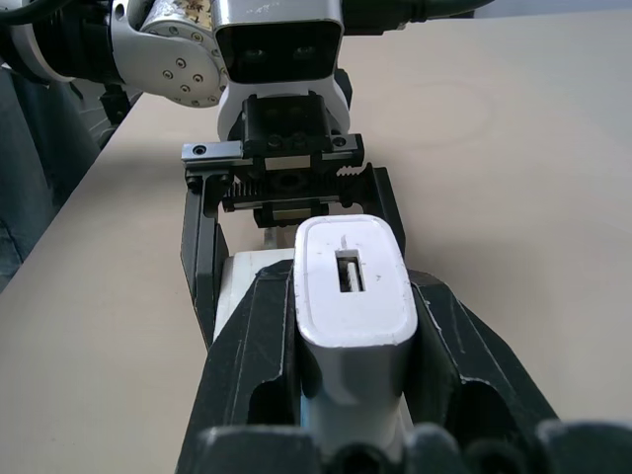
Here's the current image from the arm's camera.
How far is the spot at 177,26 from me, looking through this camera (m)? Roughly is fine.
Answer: 0.21 m
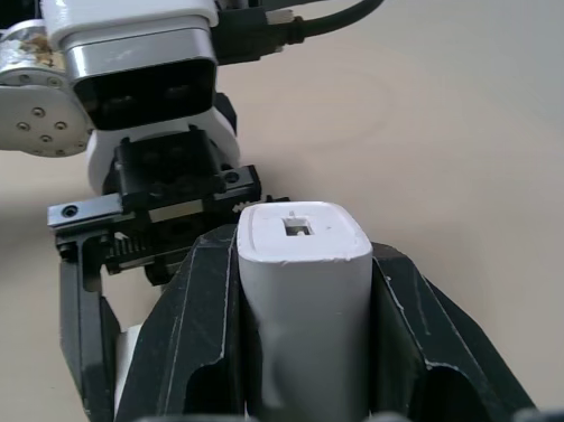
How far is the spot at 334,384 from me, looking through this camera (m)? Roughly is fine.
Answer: 0.07 m
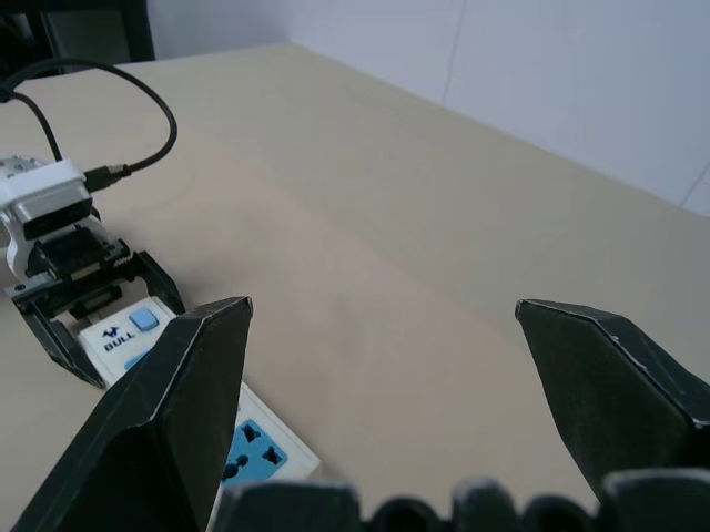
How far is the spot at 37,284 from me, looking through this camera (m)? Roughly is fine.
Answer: 0.29 m
